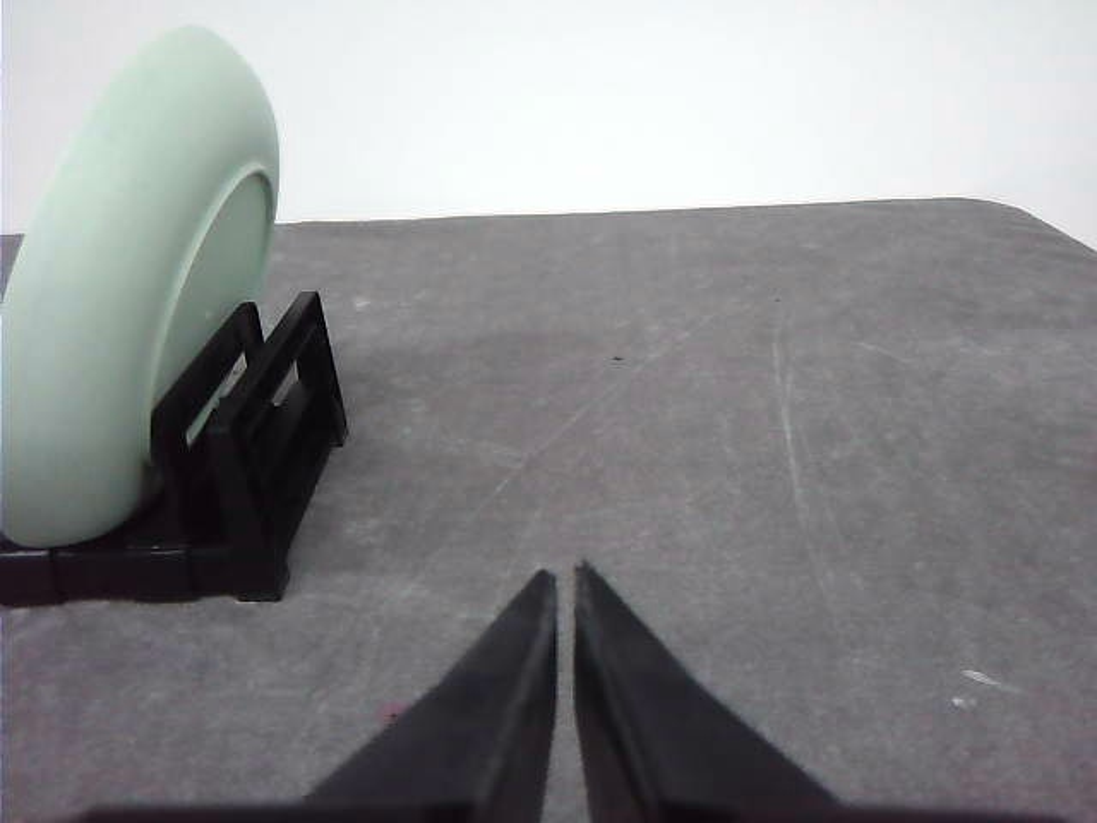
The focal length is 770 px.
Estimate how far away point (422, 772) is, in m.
0.071
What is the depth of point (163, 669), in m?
0.269
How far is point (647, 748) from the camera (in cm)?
7.5
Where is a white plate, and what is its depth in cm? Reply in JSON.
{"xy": [143, 249], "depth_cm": 22.2}
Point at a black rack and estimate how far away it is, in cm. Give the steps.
Position in the image: (215, 532)
Edge pixels: (151, 440), (287, 578)
Apparent span = √((287 - 151)² + (578 - 440)²) = 194 px
Actual span ≈ 7.4 cm
Distance from the camera = focal length · actual span / apparent span = 770 · 7.4 / 194 = 29.4 cm
